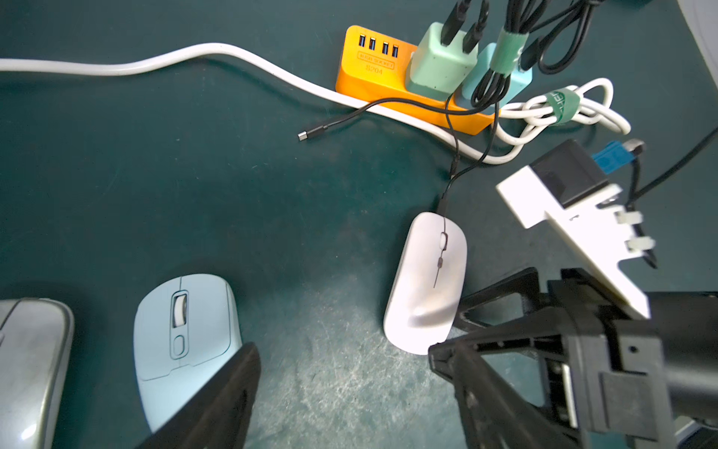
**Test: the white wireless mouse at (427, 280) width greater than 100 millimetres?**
No.

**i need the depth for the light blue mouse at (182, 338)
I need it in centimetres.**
15.3 centimetres.

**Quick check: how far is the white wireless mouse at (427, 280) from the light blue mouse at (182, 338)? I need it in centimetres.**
17.3 centimetres.

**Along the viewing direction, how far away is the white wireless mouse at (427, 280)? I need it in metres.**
0.203 metres.

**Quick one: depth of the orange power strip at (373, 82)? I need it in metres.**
0.216 metres.

